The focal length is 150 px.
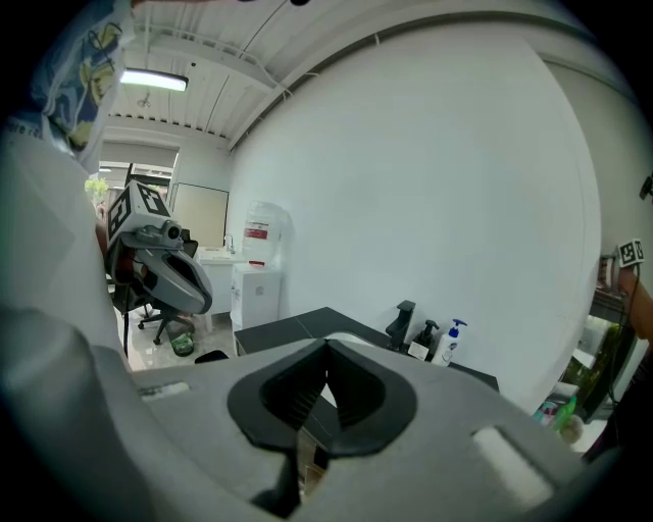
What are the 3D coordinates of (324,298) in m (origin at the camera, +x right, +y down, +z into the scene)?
(-0.014, 0.199, 0.823)

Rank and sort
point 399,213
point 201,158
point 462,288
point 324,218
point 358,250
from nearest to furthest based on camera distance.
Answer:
point 462,288 < point 399,213 < point 358,250 < point 324,218 < point 201,158

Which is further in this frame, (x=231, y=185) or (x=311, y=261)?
(x=231, y=185)

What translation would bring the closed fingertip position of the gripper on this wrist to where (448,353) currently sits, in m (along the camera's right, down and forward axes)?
(0.390, 0.238, 0.263)

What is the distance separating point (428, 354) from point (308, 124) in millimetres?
1606

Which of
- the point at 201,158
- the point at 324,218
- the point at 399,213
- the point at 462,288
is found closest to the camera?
the point at 462,288

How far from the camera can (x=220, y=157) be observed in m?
2.483

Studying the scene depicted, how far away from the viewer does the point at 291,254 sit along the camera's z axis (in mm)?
1037

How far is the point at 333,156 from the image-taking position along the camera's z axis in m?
0.801

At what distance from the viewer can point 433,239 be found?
479mm

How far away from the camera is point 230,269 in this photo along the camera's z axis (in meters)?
1.480

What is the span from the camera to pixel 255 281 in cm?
95.3

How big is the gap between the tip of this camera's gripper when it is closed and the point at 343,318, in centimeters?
62.6

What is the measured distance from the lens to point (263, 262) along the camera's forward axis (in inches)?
40.03

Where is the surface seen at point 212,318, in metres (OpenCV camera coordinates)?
(-1.439, 0.713, 1.598)

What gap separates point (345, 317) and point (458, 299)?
477 mm

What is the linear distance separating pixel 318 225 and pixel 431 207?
22.59 inches

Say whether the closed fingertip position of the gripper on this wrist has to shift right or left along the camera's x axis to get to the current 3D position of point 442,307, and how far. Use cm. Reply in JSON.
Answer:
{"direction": "right", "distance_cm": 40.5}

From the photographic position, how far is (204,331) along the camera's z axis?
1329 mm

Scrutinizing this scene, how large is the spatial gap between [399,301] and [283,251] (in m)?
0.850

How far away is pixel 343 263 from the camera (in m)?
0.745

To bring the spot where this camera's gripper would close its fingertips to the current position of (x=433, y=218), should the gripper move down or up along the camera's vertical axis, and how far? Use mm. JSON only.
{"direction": "up", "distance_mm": 208}

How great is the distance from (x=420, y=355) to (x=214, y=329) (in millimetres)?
1918

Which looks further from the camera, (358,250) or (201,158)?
(201,158)

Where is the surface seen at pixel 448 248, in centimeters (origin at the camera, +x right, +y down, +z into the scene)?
(41.1, -4.6, 44.4)

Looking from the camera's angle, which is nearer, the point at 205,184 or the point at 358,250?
the point at 358,250

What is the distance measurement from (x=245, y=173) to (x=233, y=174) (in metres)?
0.948
